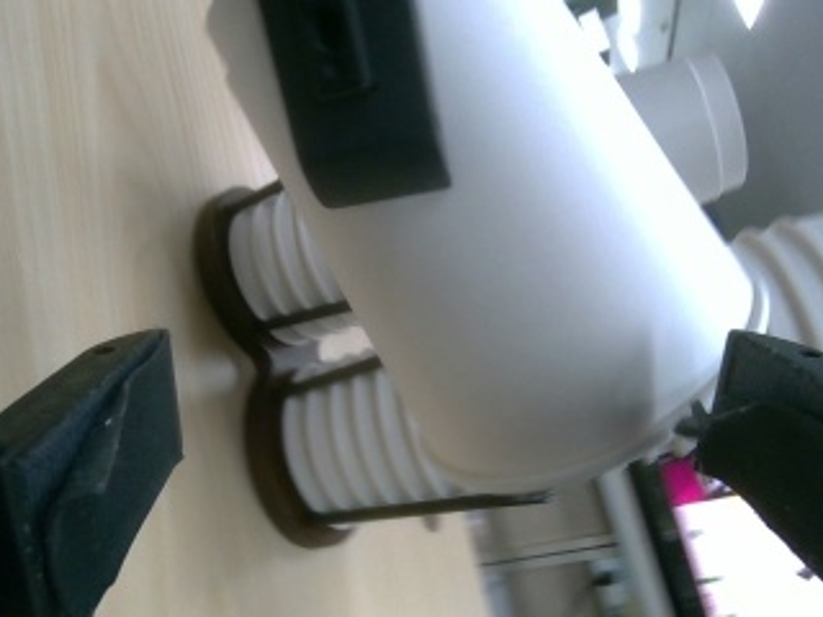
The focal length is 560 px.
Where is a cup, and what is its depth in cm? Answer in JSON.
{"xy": [525, 284], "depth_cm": 10.1}
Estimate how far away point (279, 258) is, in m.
0.27
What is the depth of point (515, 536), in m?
1.63
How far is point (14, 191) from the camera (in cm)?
19.9
